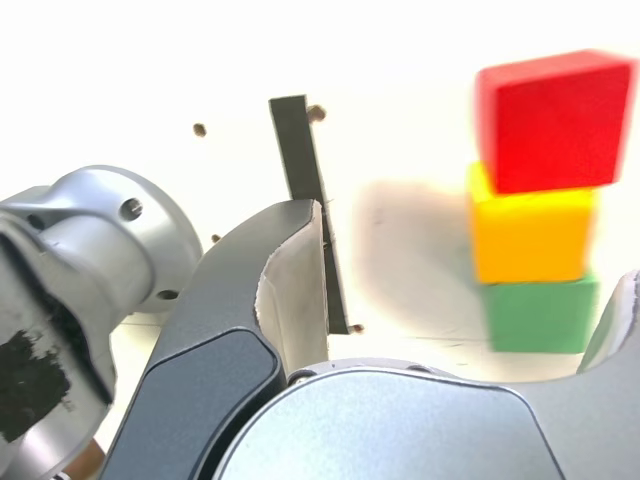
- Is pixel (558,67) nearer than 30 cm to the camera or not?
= yes
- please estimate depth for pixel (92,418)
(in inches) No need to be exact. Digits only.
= 7
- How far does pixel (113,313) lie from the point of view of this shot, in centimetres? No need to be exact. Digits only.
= 20
